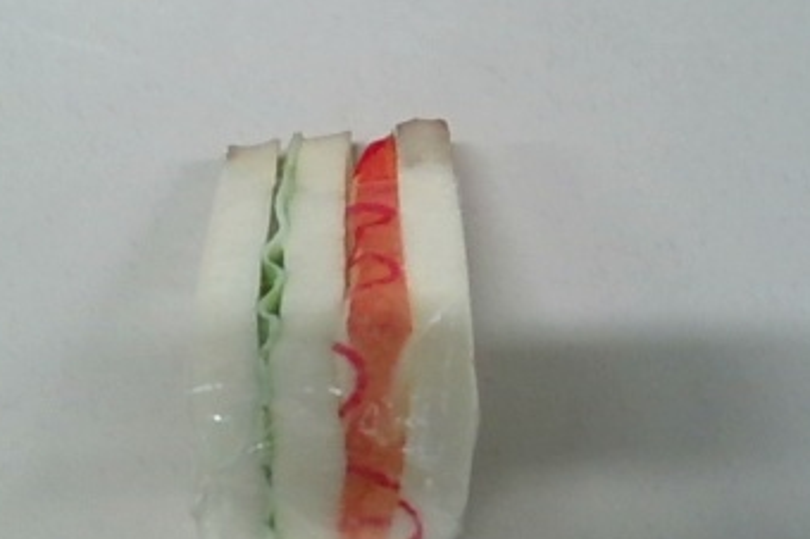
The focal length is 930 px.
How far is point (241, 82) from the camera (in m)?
0.20
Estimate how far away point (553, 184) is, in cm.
20.6
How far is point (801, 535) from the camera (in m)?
0.22
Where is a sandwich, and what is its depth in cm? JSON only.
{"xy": [337, 370], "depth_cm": 14.0}
